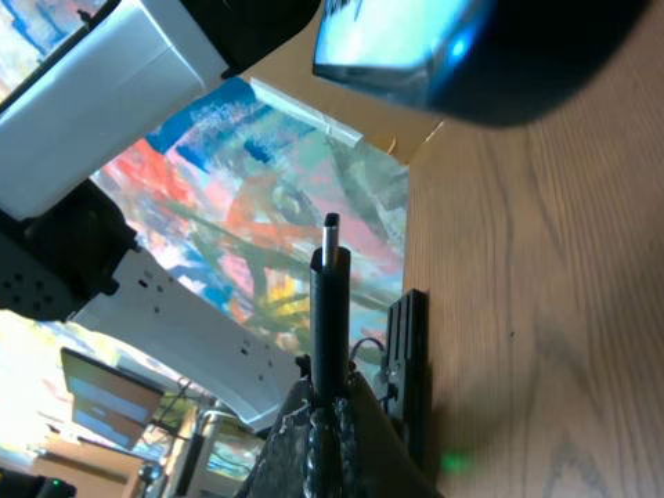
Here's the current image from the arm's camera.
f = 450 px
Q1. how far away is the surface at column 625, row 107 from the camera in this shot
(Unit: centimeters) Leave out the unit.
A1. 41.8

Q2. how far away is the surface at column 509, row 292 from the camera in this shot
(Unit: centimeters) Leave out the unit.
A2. 45.5

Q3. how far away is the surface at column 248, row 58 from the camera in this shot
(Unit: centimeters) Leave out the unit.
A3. 20.8

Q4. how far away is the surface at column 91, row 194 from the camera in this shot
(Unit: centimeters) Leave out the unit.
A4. 33.0

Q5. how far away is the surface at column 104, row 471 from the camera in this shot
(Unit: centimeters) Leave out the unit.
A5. 312.3

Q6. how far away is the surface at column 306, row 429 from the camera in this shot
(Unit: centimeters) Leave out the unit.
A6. 7.3

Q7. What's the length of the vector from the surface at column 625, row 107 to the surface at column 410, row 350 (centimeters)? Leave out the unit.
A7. 33.1

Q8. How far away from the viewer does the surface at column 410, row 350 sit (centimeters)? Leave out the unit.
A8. 54.0

